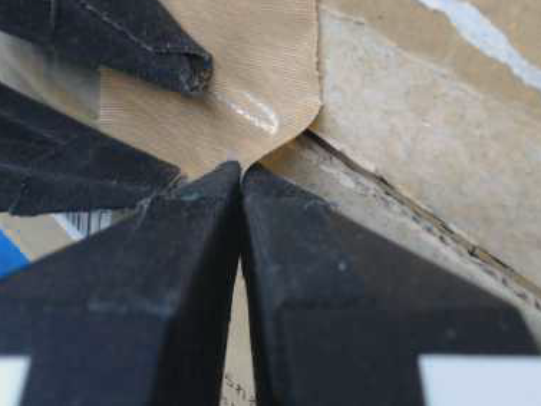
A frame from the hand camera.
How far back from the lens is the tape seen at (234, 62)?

15.6cm

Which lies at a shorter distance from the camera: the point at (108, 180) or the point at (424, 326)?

the point at (424, 326)

